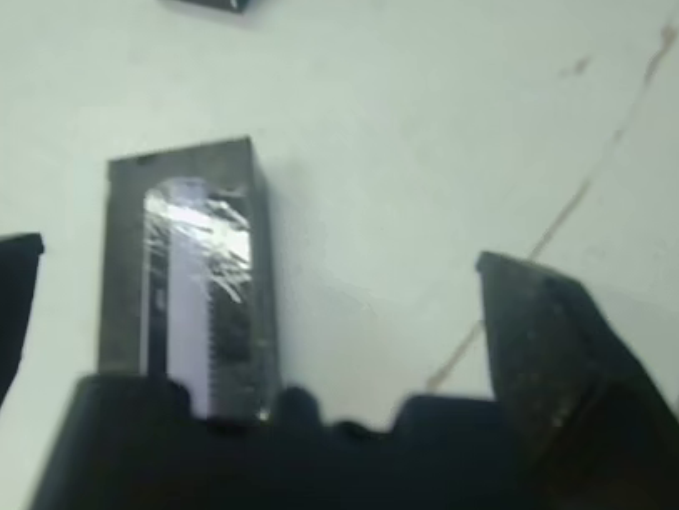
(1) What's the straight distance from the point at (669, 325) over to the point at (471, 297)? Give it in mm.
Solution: 55 mm
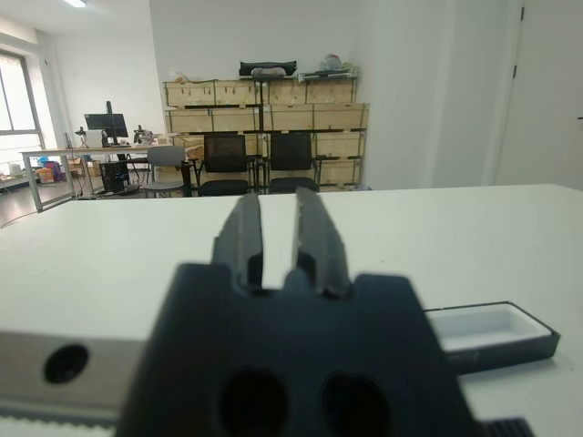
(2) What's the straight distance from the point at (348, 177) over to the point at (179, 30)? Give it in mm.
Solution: 2393 mm
